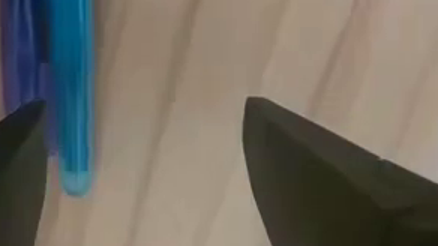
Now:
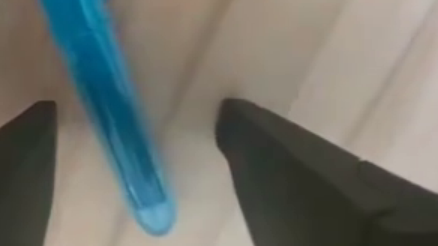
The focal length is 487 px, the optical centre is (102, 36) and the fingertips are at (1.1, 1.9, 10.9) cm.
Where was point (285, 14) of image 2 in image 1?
[244, 8]
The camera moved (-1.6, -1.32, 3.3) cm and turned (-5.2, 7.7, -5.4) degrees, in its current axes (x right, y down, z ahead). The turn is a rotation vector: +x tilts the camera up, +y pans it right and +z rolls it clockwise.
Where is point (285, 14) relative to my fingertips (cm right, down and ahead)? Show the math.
Match in image 1: (244, 8)
Lens distortion: small
Without the rotation = (244, 8) rotated by (5.2, -7.7, 5.4) degrees = (180, -25)
Shift in x = 180 − 285 = -105 px
Pixels from centre = 180 − 102 = 78 px
Depth = (focal length × move right − pixels from centre × move ahead) / shift = (487 × (-1.6) − 78 × 3.3) / (-105) = (-779.2 − 257.4) / (-105) = -1036.6 / (-105) = 9.9 cm
Right of the camera = (x − centre x) × depth / focal length = (285 − 102) × 9.9 / 487 = 3.7 cm
Down from the camera = (y − centre y) × depth / focal length = (14 − 36) × 9.9 / 487 = -0.4 cm
Offset = (right, down, depth) − fingertips = (3.7, -0.4, 9.9) − (1.1, 1.9, 10.9) = (2.6, -2.3, -1.0) cm
Between the fingers? no
